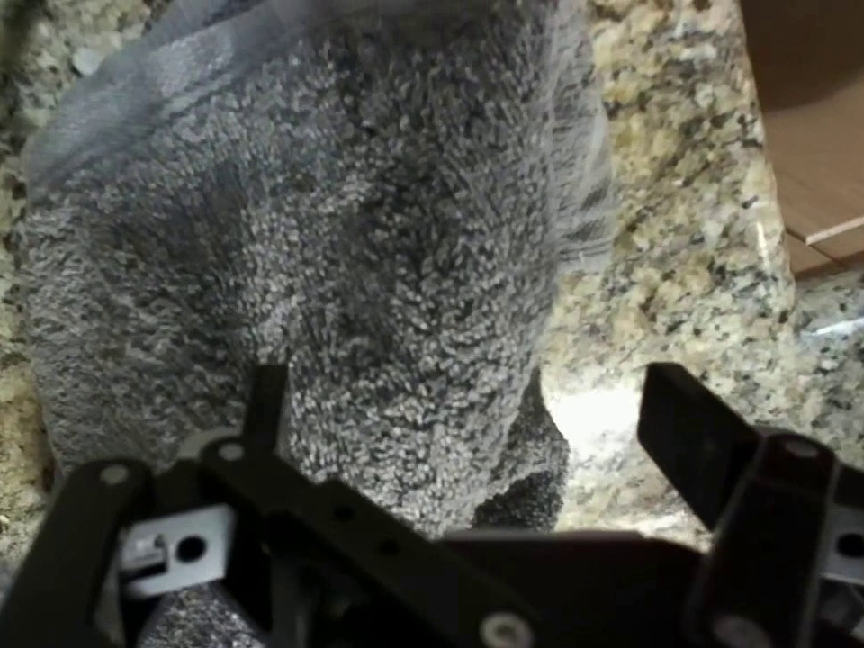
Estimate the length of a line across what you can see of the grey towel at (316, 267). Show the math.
Physical size: about 19.6 cm
Opposite edges: (22, 267), (593, 267)
Apparent size = 593 - 22 = 571 px
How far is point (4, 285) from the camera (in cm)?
25.8
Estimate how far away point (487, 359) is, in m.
0.163
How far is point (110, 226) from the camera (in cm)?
18.2
